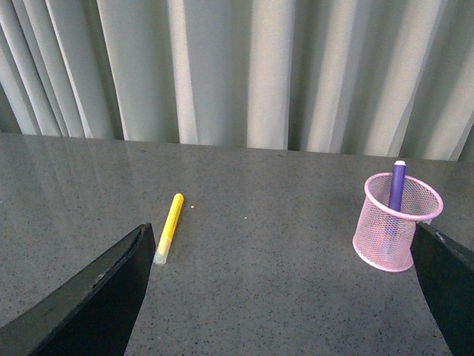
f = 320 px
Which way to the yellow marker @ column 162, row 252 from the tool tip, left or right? Left, no doubt.
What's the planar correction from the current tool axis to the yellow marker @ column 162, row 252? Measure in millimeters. It's 121 mm to the left and 227 mm down in the gripper's frame.
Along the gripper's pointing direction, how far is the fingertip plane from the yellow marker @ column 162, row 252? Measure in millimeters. The yellow marker @ column 162, row 252 is 223 mm ahead.
